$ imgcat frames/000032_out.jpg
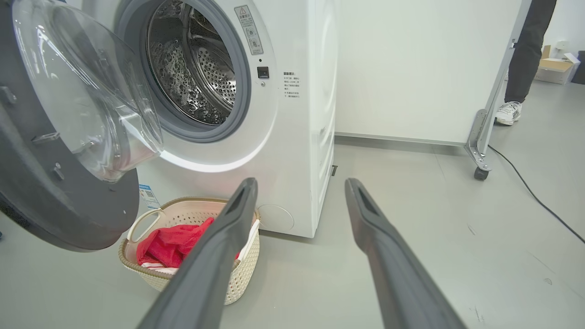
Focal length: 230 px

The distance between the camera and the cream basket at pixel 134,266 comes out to 18.2 in.
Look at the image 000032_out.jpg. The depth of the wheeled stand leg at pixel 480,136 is 36.4 in.
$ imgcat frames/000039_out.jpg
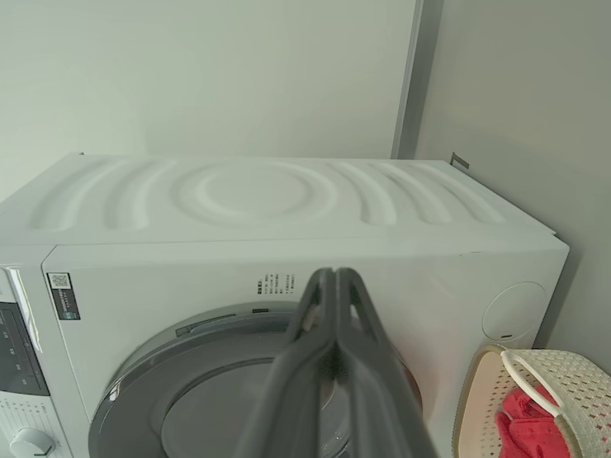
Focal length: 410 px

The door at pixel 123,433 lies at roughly 20.9 in from the camera.
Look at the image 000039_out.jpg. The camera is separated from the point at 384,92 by 41.2 in.
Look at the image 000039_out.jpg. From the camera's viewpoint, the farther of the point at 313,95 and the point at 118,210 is the point at 313,95.
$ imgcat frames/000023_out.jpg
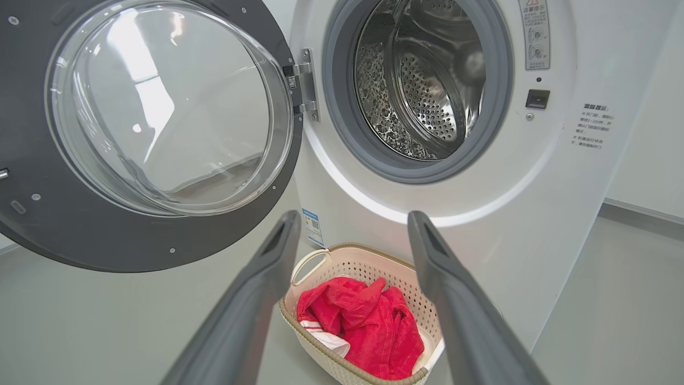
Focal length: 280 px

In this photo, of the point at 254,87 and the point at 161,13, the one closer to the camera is the point at 161,13.
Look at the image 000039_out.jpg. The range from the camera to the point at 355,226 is 22.8 in.
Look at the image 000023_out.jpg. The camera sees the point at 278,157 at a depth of 19.8 in.
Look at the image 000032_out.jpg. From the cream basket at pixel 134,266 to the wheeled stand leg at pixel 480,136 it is 50.1 in.
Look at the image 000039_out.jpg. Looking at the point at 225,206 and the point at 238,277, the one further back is the point at 225,206.
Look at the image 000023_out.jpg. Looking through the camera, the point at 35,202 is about 11.1 in away.
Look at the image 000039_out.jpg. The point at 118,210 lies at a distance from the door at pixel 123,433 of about 12.3 in.
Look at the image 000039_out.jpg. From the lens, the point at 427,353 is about 22.2 in away.
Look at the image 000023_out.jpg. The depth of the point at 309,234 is 30.6 in.
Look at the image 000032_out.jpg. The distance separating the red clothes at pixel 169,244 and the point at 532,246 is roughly 37.7 in.
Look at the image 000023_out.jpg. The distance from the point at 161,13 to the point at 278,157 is 9.7 in.
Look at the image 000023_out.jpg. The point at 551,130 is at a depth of 13.1 in.
